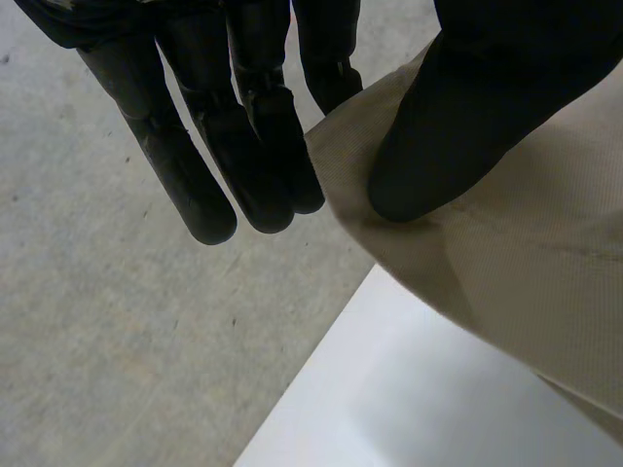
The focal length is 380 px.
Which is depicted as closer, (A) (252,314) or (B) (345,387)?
(B) (345,387)

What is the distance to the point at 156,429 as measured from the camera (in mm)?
424

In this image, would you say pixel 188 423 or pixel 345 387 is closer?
pixel 345 387

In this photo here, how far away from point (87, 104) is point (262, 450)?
434 mm

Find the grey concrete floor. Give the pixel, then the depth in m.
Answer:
[117, 321], 0.427 m

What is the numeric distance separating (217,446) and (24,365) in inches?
8.85

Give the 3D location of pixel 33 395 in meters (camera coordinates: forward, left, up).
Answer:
(0.400, 0.294, -0.168)

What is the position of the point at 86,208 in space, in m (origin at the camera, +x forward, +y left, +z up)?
(0.432, 0.257, 0.032)

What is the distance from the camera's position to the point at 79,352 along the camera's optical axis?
414 mm

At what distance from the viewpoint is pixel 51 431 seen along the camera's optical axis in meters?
0.400

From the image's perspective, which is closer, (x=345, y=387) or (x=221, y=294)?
(x=345, y=387)

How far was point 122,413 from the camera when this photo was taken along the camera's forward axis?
41.8cm

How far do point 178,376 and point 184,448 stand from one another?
8.0cm

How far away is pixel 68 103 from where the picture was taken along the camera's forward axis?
44.0cm

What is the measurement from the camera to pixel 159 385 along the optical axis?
1.410 ft

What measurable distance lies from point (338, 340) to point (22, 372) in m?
0.337

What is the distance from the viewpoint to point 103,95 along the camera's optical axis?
1.477 feet

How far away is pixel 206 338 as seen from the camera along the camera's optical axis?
1.468ft
